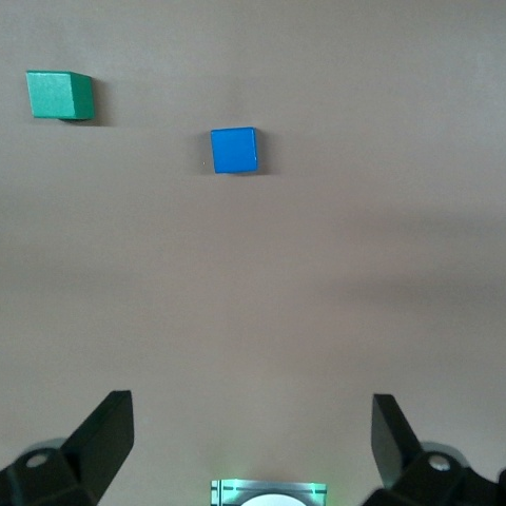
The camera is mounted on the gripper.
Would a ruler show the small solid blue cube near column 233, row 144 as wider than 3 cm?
yes
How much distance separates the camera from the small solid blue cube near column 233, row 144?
Roughly 46.8 cm from the viewpoint.
